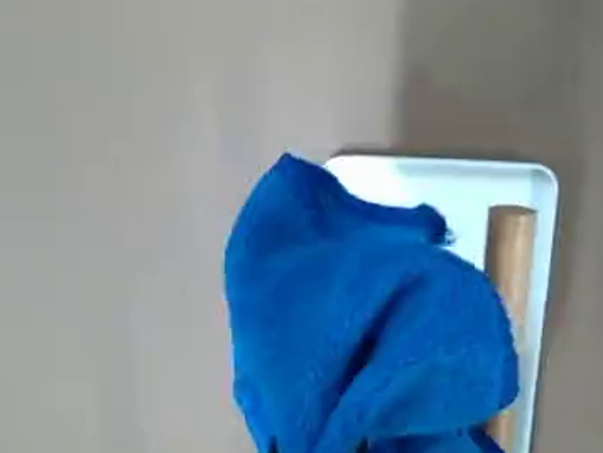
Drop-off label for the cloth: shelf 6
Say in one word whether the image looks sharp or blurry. Blurry
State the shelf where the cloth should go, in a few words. Shelf 6
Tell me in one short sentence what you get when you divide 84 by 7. Dividing 84 by 7 gives 12.
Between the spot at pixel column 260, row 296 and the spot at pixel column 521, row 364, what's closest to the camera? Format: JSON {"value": "spot at pixel column 260, row 296"}
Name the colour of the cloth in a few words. Bright blue
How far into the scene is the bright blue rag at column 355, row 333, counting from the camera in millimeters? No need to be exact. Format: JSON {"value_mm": 144}
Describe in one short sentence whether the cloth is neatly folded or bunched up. The cloth is loosely bunched up.
